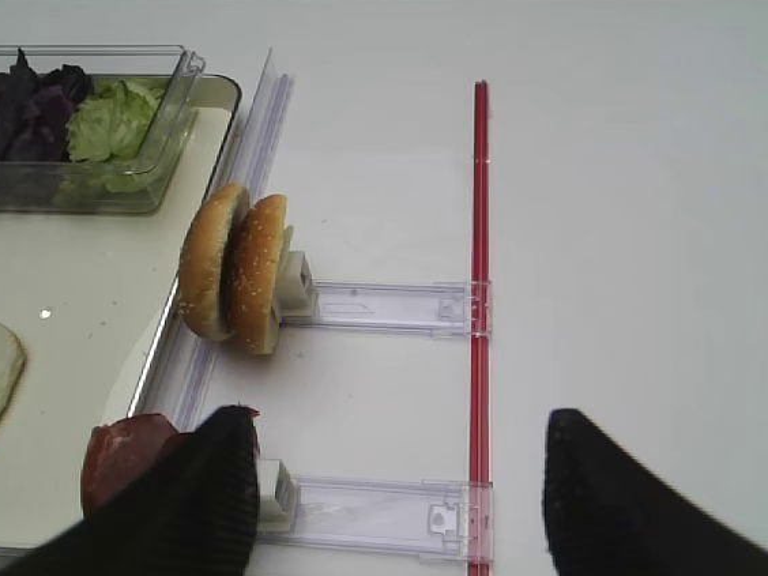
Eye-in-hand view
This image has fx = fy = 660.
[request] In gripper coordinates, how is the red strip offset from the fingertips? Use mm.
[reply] 37 mm right, 175 mm down and 146 mm forward.
